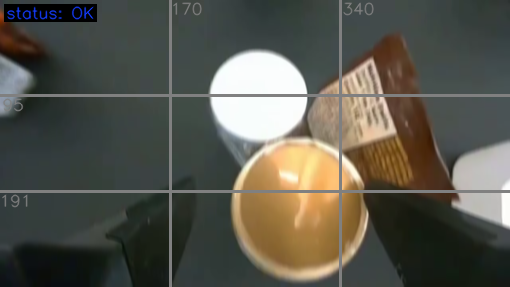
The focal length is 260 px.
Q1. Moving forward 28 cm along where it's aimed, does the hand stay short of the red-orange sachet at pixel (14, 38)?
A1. no

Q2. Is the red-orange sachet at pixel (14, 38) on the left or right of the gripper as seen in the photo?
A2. Left!

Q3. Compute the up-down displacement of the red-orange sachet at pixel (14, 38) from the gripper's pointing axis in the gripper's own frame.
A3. Just 6.3 cm up.

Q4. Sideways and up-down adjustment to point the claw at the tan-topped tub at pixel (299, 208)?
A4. It needs 0.7 cm to the right and 0.5 cm down.

